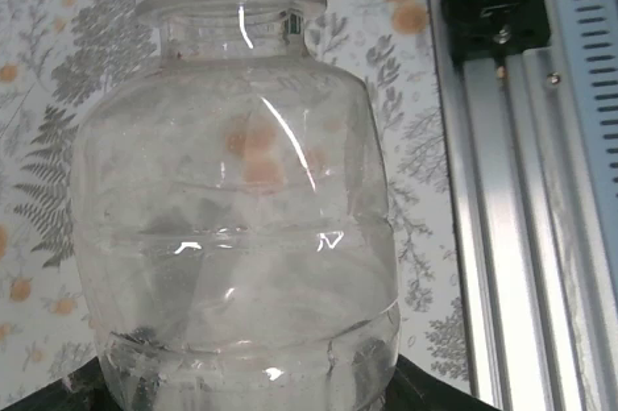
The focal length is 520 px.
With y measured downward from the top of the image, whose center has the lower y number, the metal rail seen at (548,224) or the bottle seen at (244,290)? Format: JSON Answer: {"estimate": "the metal rail"}
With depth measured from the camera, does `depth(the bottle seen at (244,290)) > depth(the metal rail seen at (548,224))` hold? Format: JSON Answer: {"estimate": "no"}
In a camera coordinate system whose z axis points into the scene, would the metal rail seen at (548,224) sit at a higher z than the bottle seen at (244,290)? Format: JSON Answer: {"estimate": "yes"}
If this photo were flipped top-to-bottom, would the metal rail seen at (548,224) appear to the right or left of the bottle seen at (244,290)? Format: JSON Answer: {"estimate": "right"}
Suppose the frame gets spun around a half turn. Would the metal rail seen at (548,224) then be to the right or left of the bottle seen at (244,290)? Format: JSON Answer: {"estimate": "left"}
